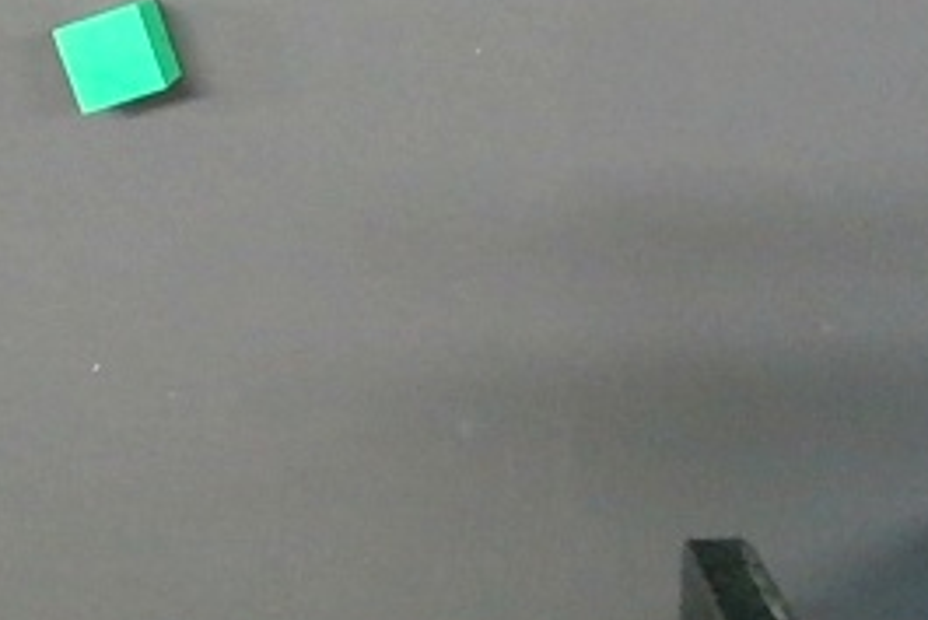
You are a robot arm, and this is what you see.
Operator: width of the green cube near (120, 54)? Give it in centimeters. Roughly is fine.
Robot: 4
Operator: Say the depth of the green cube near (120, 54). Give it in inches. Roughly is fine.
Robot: 21
